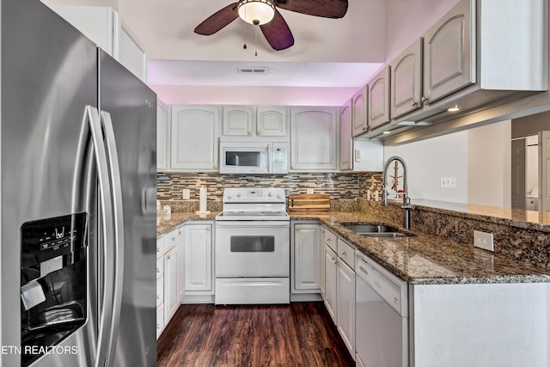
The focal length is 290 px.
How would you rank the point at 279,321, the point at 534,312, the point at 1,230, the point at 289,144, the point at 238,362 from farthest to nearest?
the point at 289,144 > the point at 279,321 > the point at 238,362 > the point at 534,312 > the point at 1,230

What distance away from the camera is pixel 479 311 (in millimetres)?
1108

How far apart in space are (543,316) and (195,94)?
3.58 meters

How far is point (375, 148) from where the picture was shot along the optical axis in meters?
3.07

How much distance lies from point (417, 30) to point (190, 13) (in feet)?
6.67

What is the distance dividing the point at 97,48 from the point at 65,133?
0.95 ft

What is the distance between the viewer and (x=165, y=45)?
278cm

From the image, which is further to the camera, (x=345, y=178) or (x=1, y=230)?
(x=345, y=178)

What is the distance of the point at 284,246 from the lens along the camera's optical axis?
2.96 meters

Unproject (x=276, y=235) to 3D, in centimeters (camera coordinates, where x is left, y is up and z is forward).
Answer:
(-1, -52, 296)

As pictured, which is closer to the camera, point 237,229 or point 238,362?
point 238,362

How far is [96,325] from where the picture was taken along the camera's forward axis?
2.55 feet

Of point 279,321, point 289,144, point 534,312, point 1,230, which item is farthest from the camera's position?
point 289,144

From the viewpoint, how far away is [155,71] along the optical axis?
3.09m

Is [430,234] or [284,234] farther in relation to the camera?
[284,234]

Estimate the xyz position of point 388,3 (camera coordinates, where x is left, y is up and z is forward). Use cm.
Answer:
(-110, 173, 283)

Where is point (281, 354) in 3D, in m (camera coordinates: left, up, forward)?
(-0.05, -1.23, 2.11)

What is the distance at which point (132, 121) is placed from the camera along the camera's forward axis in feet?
3.35

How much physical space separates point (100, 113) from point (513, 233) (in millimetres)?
1742

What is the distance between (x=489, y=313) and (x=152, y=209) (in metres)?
1.39

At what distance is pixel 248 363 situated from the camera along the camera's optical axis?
1997 millimetres

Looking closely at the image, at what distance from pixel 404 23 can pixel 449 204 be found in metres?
1.59

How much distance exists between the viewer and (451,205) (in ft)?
7.07
